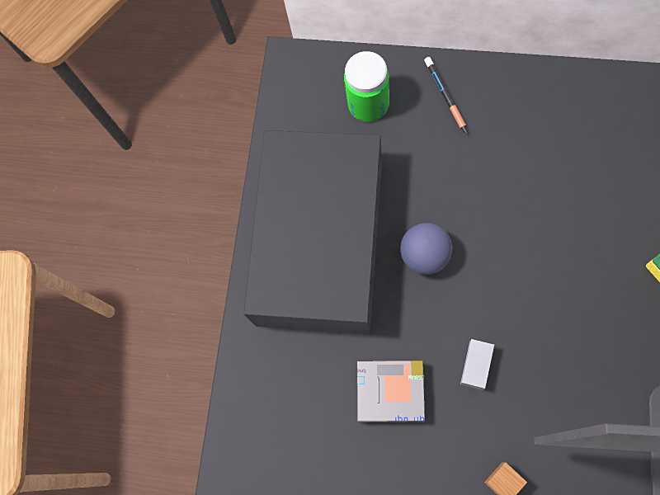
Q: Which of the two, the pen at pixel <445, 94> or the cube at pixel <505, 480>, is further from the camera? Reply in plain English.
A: I'd go with the pen.
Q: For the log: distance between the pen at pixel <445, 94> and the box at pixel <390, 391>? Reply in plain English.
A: Best guess: 435mm.
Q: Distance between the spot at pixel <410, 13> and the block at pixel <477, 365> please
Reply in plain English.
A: ~642mm
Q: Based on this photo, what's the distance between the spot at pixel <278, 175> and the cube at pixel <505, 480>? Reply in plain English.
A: About 482mm.
